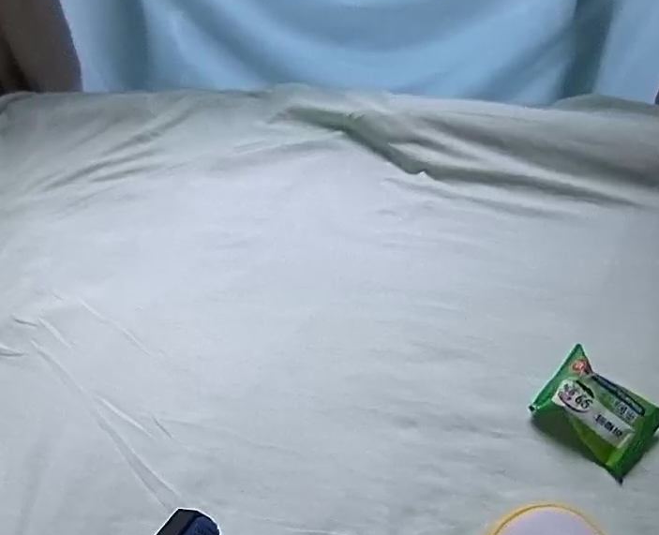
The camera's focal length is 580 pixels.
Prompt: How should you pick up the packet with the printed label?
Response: Gently, without squeezing it hard

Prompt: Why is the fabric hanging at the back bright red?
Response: The fabric at the back isn't red; it's light blue.

Prompt: Distance from point <437, 156> to point <198, 307> in cm? Digits only.
Response: 33.1

Prompt: checking depth order, point <599, 379> or the pale green bed sheet at <183, 341> nearer the camera?
Response: point <599, 379>

Prompt: Find the distance between the green wipes packet at <599, 412> and point <599, 379>. [cm] Digits only.
Response: 3.0

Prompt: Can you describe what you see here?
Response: I see a small packet lying on a pale, slightly wrinkled cloth, with a blue curtain-like fabric behind it and parts of a dark object and a yellow-rimmed round object at the bottom edge.

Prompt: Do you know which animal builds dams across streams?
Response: Beavers build dams across streams.

